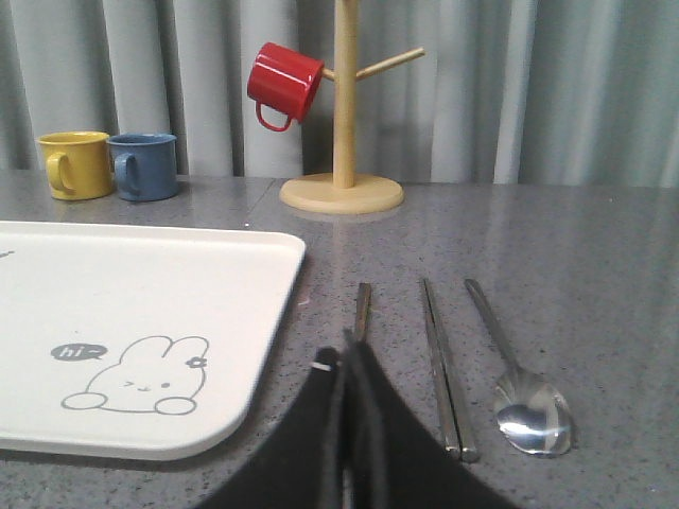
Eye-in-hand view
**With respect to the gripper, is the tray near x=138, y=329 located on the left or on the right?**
Left

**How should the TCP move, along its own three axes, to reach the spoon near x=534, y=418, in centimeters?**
Right: 9.2 cm; down: 9.9 cm; forward: 11.3 cm

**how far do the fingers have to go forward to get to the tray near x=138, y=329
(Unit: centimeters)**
19.3 cm

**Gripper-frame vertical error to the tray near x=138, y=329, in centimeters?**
Down: 9.8 cm

